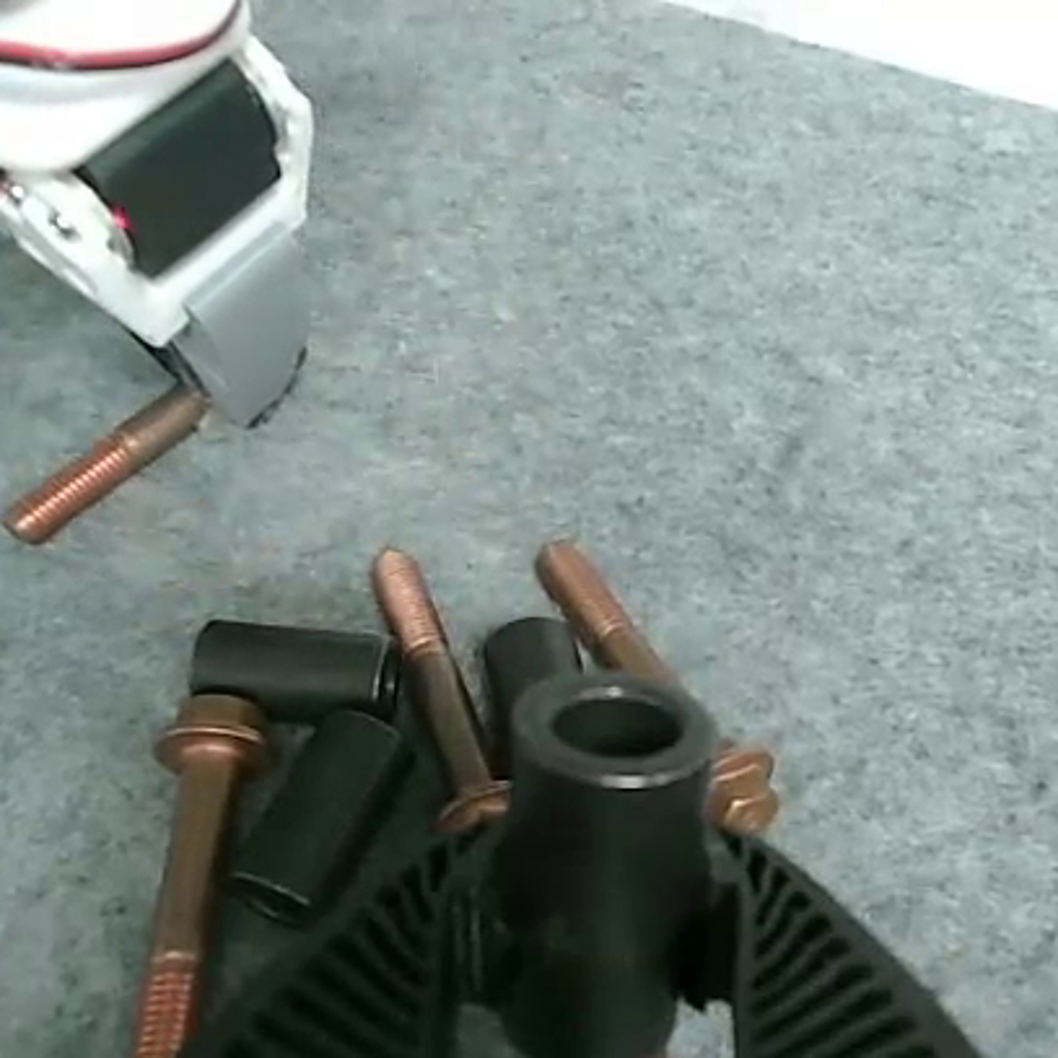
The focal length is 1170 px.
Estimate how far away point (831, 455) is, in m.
0.269
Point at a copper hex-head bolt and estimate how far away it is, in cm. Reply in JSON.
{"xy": [42, 512], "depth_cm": 23.4}
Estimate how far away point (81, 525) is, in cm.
24.1
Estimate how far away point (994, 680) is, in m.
0.232
